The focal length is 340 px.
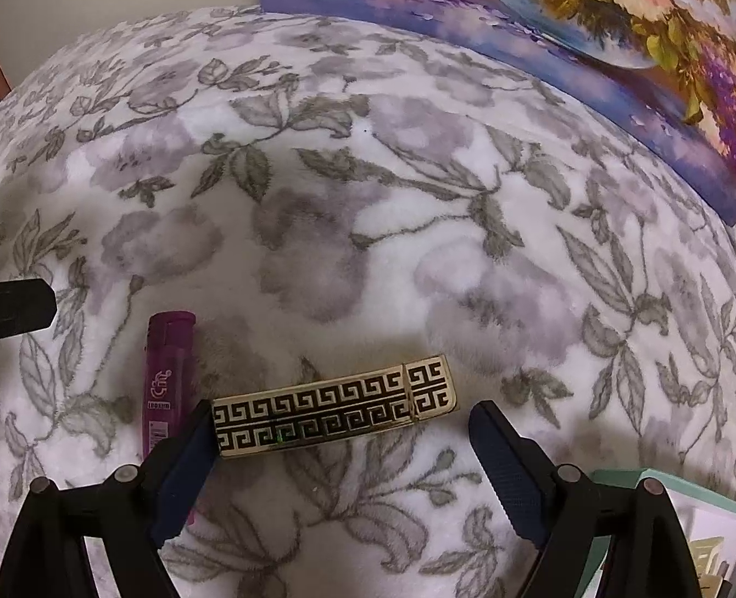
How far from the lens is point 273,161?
15.6 cm

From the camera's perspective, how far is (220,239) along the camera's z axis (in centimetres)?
13.8

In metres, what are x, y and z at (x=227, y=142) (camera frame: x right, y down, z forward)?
(-0.077, -0.089, 0.162)

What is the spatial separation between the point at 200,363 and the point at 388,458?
79 millimetres

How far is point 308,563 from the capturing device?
9.1cm

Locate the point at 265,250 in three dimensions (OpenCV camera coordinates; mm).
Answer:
(-43, -21, 137)

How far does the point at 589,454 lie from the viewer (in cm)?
11.4

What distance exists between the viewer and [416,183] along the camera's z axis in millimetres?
157

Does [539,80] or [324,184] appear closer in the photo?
[324,184]

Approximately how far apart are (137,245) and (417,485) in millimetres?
162

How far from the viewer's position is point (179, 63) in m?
0.21

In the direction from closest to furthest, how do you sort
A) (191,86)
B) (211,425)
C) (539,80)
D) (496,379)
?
1. (211,425)
2. (496,379)
3. (191,86)
4. (539,80)

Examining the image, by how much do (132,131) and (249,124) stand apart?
7.7 cm

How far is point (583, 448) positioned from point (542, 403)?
32 mm

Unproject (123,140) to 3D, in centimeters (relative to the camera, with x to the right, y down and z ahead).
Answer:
(-14.7, -10.1, 15.0)

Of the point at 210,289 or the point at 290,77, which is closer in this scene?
the point at 210,289

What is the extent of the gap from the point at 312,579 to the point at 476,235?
15.7 centimetres

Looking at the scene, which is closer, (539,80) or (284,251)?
(284,251)

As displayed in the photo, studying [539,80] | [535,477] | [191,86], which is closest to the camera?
[535,477]

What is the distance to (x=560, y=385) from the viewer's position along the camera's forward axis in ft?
0.41

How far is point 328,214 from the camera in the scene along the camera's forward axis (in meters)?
0.15

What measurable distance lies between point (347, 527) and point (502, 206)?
160mm

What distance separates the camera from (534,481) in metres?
0.07
